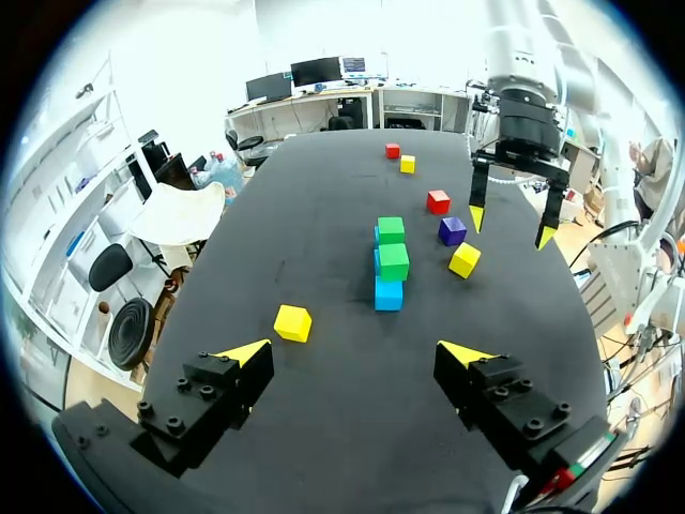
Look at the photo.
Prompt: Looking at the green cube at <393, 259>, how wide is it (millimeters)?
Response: 31 millimetres

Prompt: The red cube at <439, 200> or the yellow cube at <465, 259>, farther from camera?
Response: the red cube

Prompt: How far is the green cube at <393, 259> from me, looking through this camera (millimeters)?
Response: 238 millimetres

